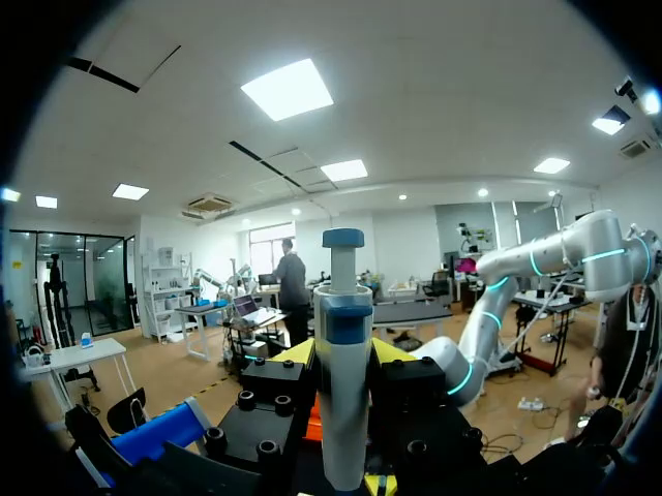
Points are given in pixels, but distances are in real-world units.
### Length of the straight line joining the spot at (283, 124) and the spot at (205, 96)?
I'd say 2.8 ft.

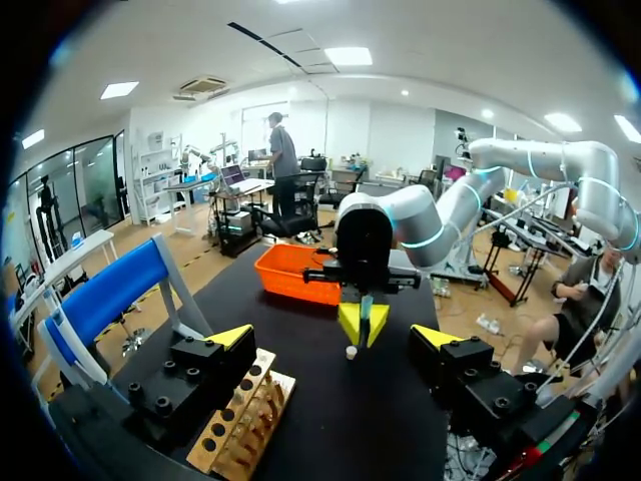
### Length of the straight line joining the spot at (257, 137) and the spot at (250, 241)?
I'd say 13.3 ft.

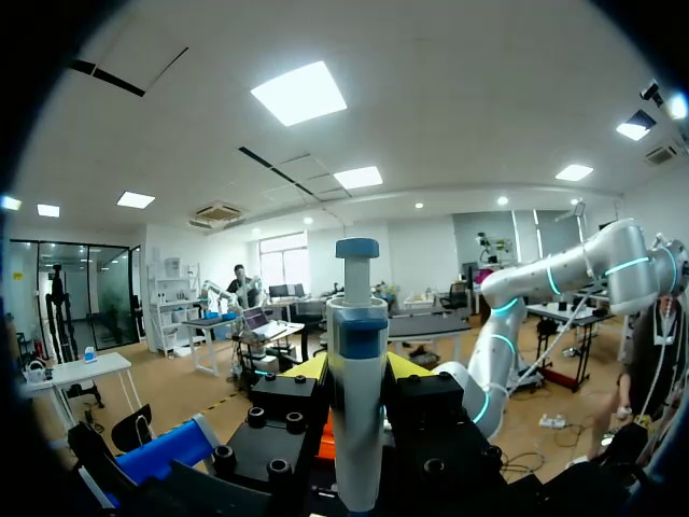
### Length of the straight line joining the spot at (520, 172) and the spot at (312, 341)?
I'd say 15.0 ft.

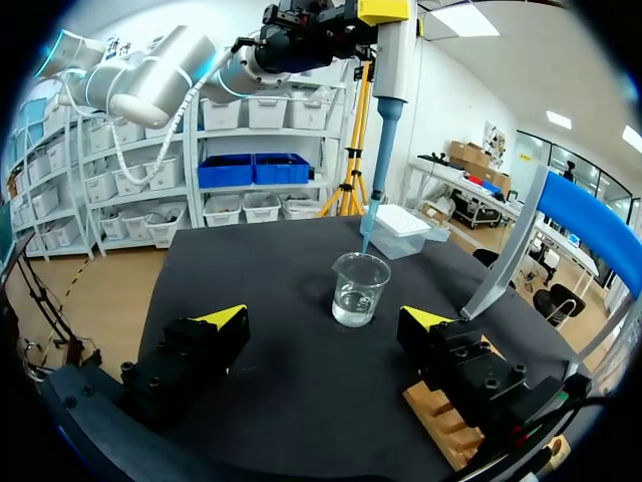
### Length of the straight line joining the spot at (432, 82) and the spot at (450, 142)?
I'd say 3.3 ft.

